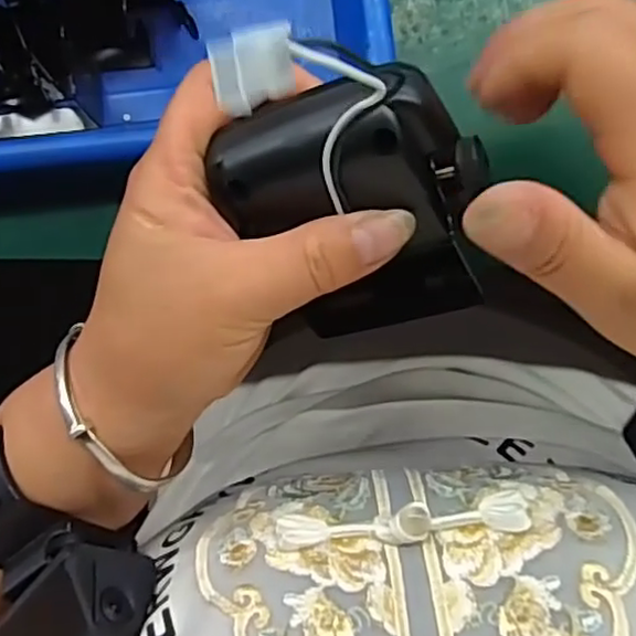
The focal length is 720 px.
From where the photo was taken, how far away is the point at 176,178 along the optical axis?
0.680 ft

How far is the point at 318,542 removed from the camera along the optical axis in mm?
238

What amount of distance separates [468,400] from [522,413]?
0.03 meters

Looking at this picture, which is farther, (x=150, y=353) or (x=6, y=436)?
(x=6, y=436)

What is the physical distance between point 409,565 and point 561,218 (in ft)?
0.39

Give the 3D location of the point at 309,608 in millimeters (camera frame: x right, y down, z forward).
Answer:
(-4, 82, 223)

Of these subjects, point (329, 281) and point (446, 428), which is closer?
point (329, 281)

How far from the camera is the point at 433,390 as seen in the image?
361mm

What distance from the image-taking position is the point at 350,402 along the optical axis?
0.35m

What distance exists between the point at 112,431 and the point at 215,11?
0.17 meters

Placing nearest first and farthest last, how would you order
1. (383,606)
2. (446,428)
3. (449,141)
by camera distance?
(449,141)
(383,606)
(446,428)

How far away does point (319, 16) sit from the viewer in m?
0.28

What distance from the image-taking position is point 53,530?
0.25 metres

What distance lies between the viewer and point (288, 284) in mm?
203

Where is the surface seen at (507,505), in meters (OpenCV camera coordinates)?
(0.057, 0.055, 0.239)

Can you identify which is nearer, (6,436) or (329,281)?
(329,281)

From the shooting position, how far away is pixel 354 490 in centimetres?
26.4

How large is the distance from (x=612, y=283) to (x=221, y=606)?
5.55 inches

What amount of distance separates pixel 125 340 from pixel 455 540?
12.0 centimetres

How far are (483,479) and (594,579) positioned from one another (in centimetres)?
4.7

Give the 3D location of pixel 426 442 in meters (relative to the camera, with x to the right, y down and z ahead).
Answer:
(0.043, 0.048, 0.311)

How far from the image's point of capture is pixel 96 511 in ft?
0.83

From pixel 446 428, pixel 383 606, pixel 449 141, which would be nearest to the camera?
pixel 449 141
